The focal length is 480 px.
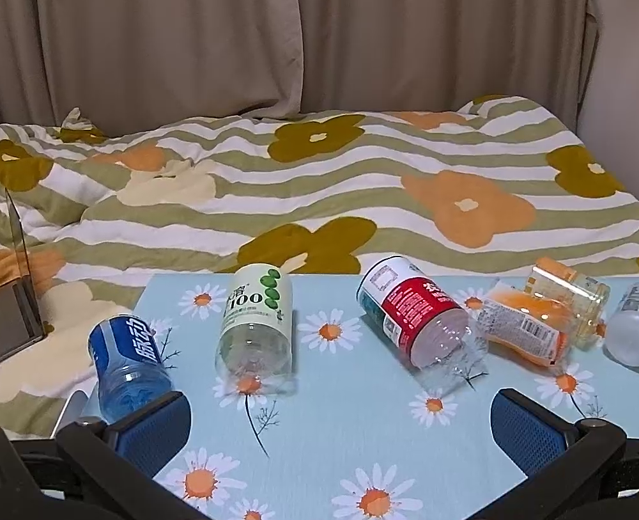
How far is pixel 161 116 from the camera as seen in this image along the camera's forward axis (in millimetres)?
1499

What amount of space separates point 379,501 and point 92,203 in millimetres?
961

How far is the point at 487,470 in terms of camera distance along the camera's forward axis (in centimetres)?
31.8

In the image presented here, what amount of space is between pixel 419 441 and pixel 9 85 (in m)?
1.747

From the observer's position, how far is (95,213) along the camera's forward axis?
999mm

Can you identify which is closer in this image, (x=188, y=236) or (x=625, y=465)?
(x=625, y=465)

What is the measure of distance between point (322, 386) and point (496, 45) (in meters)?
1.458

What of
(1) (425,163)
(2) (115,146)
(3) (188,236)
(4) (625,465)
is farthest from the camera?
(2) (115,146)

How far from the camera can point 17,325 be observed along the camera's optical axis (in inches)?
28.59

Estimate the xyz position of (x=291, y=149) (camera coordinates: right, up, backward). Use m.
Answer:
(-0.074, 0.288, -1.226)

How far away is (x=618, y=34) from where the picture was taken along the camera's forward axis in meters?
1.075

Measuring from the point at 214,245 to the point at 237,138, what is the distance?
0.491 meters

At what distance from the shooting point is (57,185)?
0.989 m

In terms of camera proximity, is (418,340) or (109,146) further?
(109,146)

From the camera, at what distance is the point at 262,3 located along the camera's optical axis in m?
1.221

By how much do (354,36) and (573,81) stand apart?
2.393ft

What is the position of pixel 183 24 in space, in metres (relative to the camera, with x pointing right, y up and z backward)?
(-0.427, 0.731, -1.309)

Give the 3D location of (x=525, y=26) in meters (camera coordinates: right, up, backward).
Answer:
(0.675, 0.791, -1.348)

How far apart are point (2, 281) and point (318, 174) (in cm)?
74.9

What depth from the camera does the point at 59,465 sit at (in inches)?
3.24

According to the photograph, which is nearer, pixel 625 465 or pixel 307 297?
pixel 625 465

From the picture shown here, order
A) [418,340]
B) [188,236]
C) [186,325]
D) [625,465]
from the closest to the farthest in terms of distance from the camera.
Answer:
[625,465] → [418,340] → [186,325] → [188,236]

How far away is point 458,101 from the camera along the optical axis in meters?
1.561
